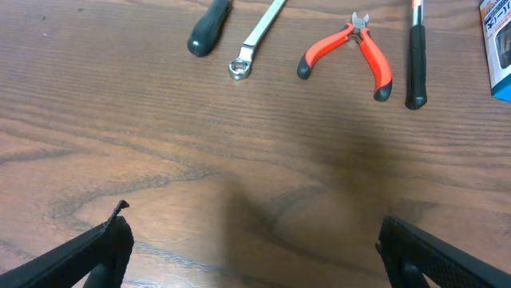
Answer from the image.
Measured left/right from the fingertips, the red-handled pliers sit 0.098 metres to the right.
Before approaching the wrench, the arm must first move 0.012 metres to the left and 0.036 metres up.
In gripper coordinates, the offset from the fingertips to the box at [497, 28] is 0.224 metres to the right, 0.068 metres up and 0.189 metres forward.
